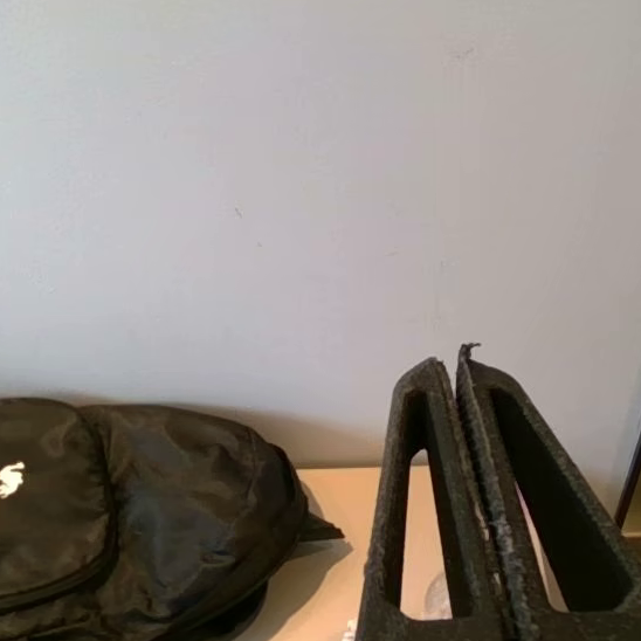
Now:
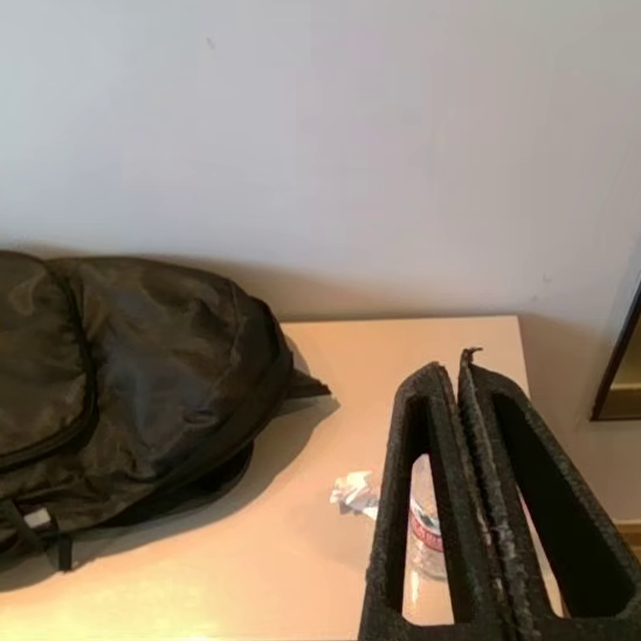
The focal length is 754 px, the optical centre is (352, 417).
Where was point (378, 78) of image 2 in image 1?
[389, 248]
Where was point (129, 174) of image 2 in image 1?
[161, 330]
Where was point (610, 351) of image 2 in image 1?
[618, 495]
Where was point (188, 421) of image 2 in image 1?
[205, 561]
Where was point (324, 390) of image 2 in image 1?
[337, 533]
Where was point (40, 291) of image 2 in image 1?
[70, 436]
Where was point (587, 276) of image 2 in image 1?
[590, 425]
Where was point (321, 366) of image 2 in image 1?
[334, 511]
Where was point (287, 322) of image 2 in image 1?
[302, 468]
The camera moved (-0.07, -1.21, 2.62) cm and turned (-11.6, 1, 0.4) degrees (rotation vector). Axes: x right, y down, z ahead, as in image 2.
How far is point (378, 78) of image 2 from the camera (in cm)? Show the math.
Same point in image 1: (389, 248)
Lens distortion: small
Without the rotation = (389, 248) rotated by (11.6, -1, -0.4) degrees = (376, 78)
Shift in x = 376 - 378 = -2 px, too small to triangulate
Depth by eye ~ 56.9 cm
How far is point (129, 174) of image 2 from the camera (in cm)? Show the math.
Same point in image 1: (161, 330)
Lens distortion: small
Without the rotation = (161, 330) rotated by (11.6, -1, -0.4) degrees = (137, 170)
Shift in x = 137 - 129 = 8 px, too small to triangulate
Depth by eye ~ 65.0 cm
